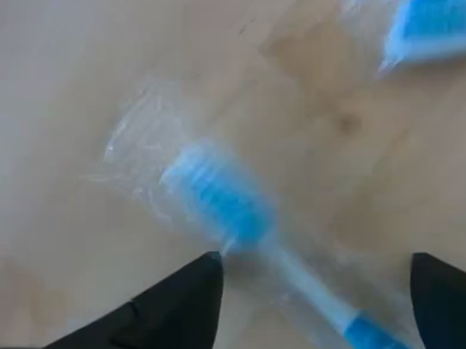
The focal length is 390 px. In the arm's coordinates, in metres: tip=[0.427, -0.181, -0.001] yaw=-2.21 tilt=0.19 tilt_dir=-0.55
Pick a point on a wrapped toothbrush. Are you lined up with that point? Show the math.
Wrapped toothbrush: at (252, 242)
Going straight down, the gripper lands at: (315, 269)
Gap right in the image: about -0.016 m
Gap up in the image: about 0.013 m
Image right, in the arm's axes = (cos(yaw), sin(yaw)) = (cos(-2.21), sin(-2.21)) = (-0.597, -0.803)
Image up, in the arm's axes = (-sin(yaw), cos(yaw)) = (0.803, -0.597)
Move = gap right * image right + gap up * image up = -0.016 * (-0.597, -0.803) + 0.013 * (0.803, -0.597) = (0.020, 0.005) m
Target = tip + move = (0.427, -0.181) + (0.020, 0.005) = (0.447, -0.176) m
Length of the move = sqrt(0.020^2 + 0.005^2) = 0.021 m
Lined up (within 0.02 m)? 0.021 >= 0.02, so no
